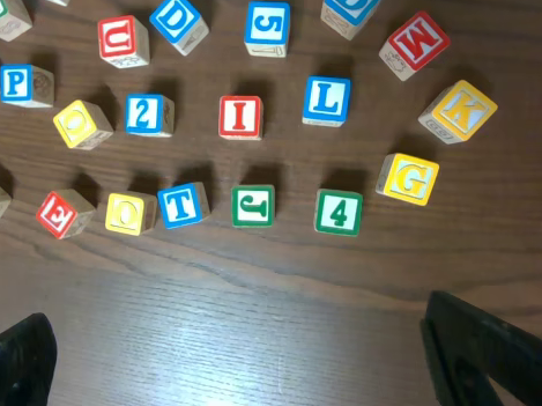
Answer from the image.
### Setting something down next to the blue-bordered cube seen at (269, 13) but not between the blue-bordered cube seen at (269, 13) and the block seen at (416, 43), which side of the blue-bordered cube seen at (269, 13) should it go, right or left?
left

### Would shifting the gripper slightly leftward, as seen by the camera, bring it nearer to the block seen at (416, 43)?
no

